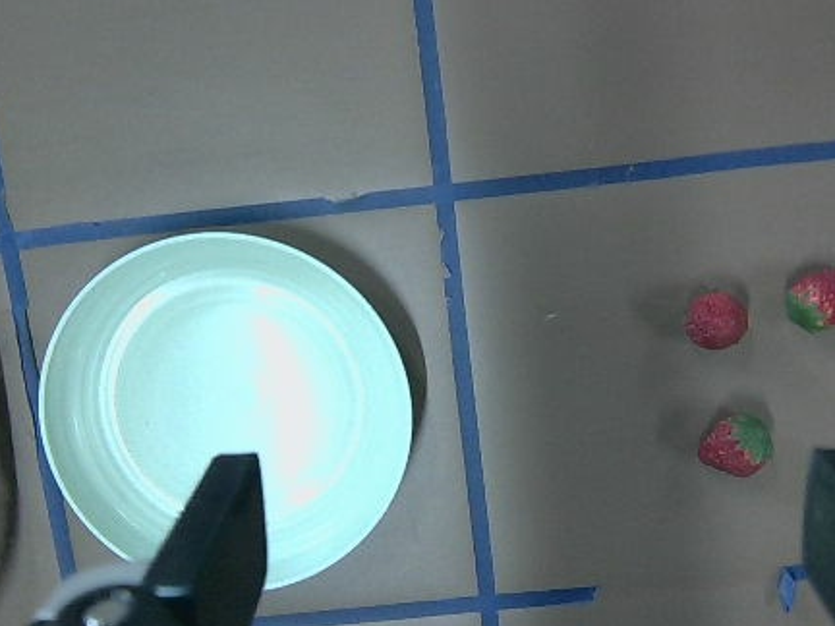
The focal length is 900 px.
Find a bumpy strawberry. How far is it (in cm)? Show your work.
Location: (737, 447)
Edge pixels: (706, 433), (772, 455)
Span in the image = sqrt((772 - 706)^2 + (455 - 433)^2) = 70 px
Physical span: about 3.5 cm
Depth = focal length * physical span / span in the image = 900 * 3.5 / 70 = 45.0 cm
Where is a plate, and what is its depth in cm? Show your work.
Location: (213, 344)
Edge pixels: (43, 367), (408, 442)
Span in the image = sqrt((408 - 43)^2 + (442 - 367)^2) = 373 px
Physical span: about 19.7 cm
Depth = focal length * physical span / span in the image = 900 * 19.7 / 373 = 47.5 cm
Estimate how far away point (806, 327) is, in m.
0.468
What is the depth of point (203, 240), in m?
0.467
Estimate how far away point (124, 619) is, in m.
0.099
